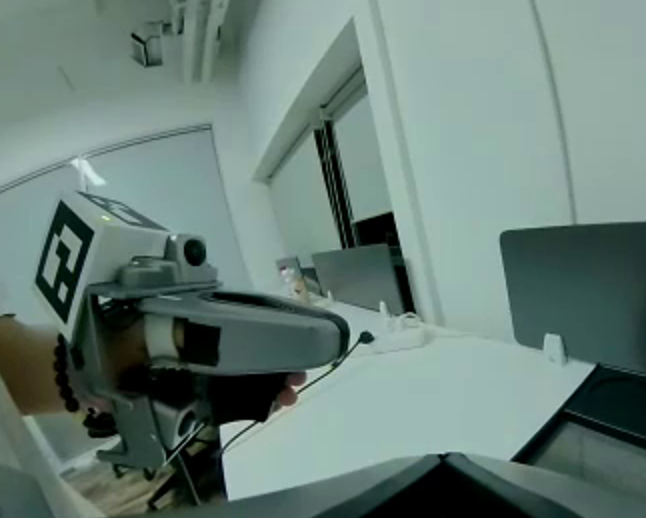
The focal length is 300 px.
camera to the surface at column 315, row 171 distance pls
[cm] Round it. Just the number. 187
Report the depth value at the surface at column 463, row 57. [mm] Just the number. 588
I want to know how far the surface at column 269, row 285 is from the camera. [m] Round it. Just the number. 2.90
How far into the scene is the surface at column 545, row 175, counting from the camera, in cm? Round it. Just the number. 47
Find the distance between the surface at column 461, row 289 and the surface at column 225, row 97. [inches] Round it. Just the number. 115
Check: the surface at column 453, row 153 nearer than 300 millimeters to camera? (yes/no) no
